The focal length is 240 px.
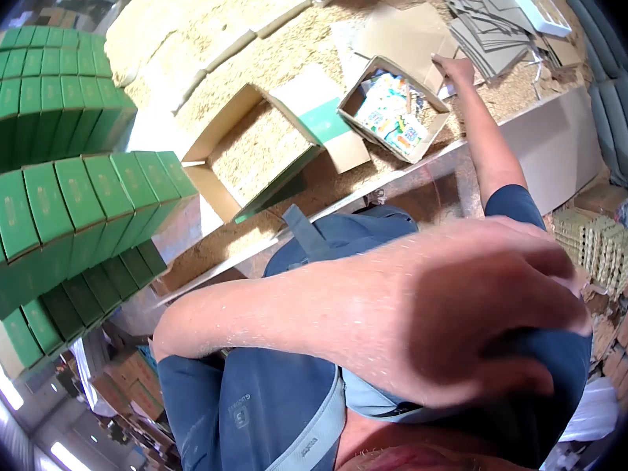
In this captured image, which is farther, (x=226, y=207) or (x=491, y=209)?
(x=226, y=207)

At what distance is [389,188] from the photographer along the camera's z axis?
1.283 metres

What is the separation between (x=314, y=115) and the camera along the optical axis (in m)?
0.578

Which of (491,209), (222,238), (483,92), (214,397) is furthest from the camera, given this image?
(222,238)

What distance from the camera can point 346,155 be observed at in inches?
22.99

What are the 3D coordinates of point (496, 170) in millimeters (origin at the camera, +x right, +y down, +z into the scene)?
(276, -96, 278)

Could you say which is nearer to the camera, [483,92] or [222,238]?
[483,92]

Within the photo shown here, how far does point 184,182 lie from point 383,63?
0.644m

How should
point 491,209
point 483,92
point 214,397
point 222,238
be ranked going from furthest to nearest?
1. point 222,238
2. point 483,92
3. point 491,209
4. point 214,397

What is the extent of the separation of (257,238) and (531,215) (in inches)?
32.20

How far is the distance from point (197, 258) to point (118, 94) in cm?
77.4

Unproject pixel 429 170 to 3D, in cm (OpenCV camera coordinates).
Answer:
(62.3, -34.5, 115.7)

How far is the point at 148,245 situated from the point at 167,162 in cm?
35.2

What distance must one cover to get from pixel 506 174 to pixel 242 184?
56.4cm

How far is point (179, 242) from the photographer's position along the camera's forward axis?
0.773 m

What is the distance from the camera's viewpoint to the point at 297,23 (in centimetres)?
46.4

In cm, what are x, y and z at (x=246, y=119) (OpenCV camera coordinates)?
(-16.0, -27.8, 51.7)

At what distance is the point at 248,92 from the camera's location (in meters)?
0.426

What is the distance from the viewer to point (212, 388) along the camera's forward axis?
19.2 centimetres

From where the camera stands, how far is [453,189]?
1242 millimetres

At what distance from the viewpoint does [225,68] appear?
53.5cm

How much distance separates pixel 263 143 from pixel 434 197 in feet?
3.534

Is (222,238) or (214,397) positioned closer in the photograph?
(214,397)
